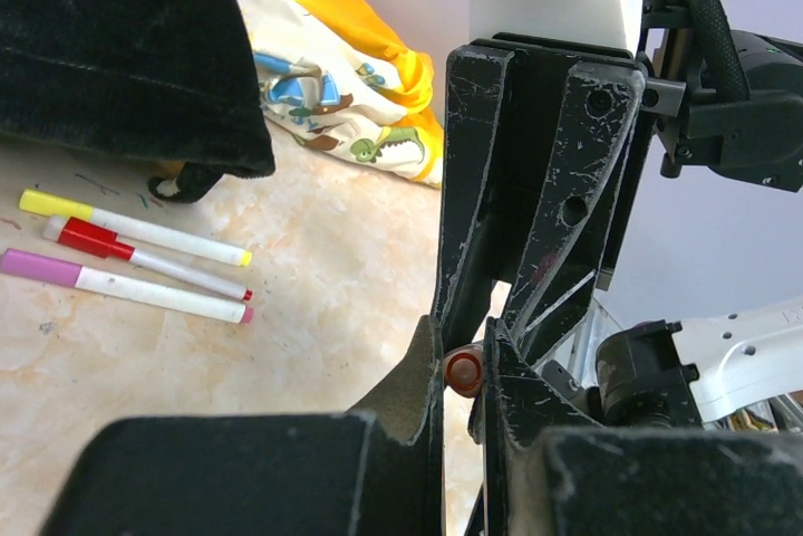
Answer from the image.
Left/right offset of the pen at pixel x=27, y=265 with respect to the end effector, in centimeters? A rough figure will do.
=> left by 22
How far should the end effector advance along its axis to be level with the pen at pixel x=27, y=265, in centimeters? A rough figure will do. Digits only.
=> 7
